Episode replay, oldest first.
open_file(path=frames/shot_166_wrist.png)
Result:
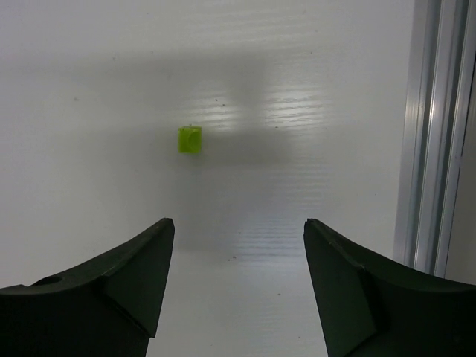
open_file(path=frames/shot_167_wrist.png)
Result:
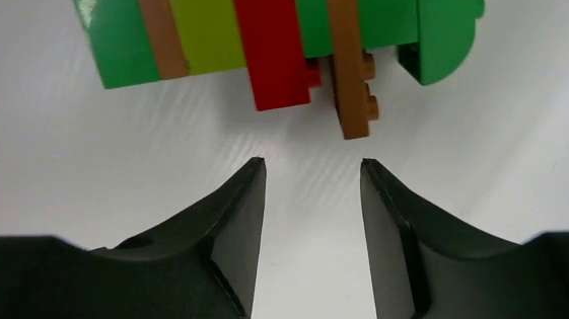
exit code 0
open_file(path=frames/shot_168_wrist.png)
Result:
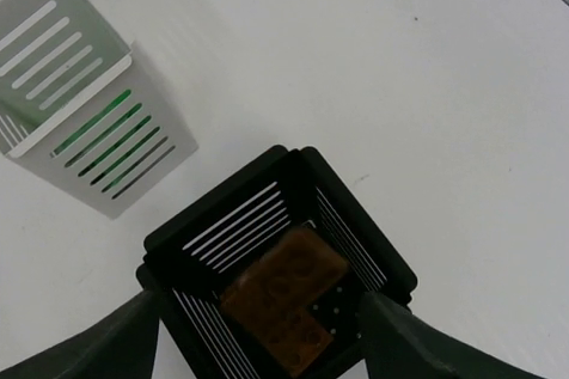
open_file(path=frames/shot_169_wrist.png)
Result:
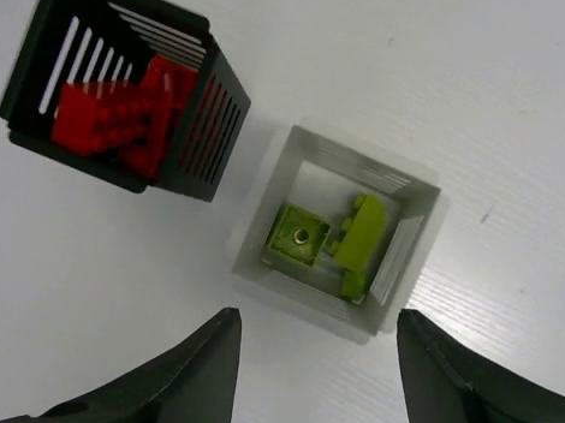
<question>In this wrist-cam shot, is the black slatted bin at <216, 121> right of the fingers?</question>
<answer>no</answer>
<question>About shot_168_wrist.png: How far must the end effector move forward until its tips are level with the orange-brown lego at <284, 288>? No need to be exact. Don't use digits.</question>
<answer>seven centimetres</answer>
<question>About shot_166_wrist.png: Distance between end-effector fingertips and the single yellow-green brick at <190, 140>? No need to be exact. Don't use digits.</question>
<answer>seven centimetres</answer>
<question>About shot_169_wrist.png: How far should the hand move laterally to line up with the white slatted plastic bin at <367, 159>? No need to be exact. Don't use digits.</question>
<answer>right two centimetres</answer>
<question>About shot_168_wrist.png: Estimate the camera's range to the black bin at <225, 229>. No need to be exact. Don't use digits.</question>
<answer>twenty-one centimetres</answer>
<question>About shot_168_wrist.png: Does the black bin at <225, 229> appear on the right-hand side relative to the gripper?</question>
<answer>no</answer>
